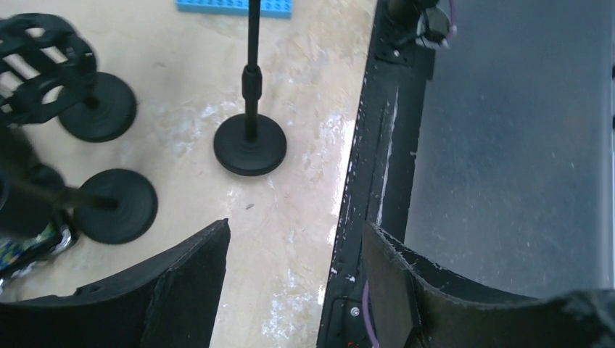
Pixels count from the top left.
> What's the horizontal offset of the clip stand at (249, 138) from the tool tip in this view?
0.084 metres to the left
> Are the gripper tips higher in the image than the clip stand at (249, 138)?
no
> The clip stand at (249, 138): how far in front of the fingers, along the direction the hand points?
approximately 0.265 metres
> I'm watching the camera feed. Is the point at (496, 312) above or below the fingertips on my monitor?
below
